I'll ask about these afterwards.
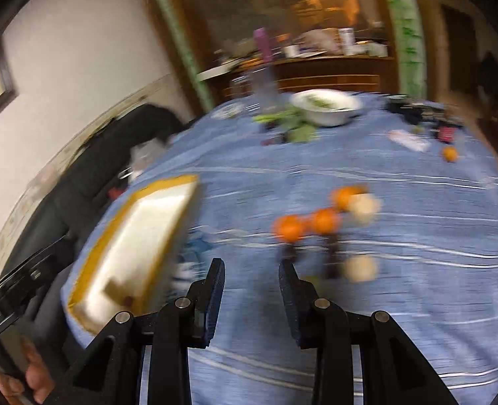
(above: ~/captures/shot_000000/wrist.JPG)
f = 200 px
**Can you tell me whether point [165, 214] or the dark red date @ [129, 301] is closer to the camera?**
the dark red date @ [129, 301]

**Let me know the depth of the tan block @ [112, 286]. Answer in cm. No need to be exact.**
26 cm

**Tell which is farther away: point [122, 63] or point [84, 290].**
point [122, 63]

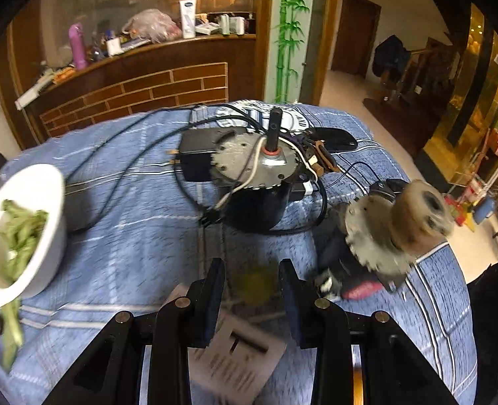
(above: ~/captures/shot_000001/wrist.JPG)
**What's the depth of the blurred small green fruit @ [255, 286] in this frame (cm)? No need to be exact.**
13 cm

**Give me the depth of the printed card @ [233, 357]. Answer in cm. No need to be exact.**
10 cm

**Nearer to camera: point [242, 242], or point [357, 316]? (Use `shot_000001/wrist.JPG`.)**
point [357, 316]

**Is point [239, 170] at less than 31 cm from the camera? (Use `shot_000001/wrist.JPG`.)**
yes

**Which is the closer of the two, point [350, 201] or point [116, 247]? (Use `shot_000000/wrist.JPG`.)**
point [350, 201]

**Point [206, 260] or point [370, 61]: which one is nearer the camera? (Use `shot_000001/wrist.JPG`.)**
point [206, 260]

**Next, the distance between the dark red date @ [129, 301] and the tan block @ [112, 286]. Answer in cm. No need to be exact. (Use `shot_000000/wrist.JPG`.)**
6 cm

